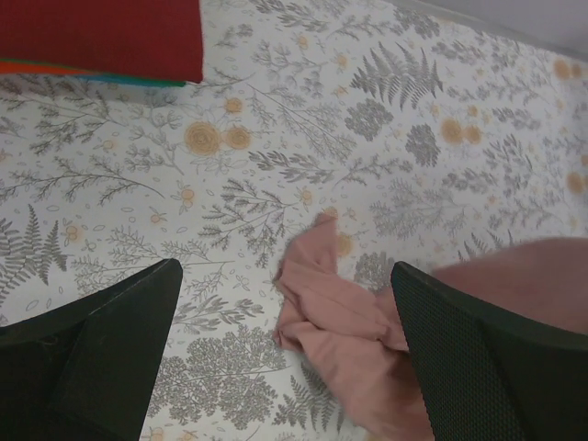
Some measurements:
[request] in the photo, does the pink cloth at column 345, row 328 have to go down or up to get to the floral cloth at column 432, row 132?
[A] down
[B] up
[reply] B
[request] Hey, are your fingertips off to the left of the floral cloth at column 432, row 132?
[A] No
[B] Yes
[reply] B
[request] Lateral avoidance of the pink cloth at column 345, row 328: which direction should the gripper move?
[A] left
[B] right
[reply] A
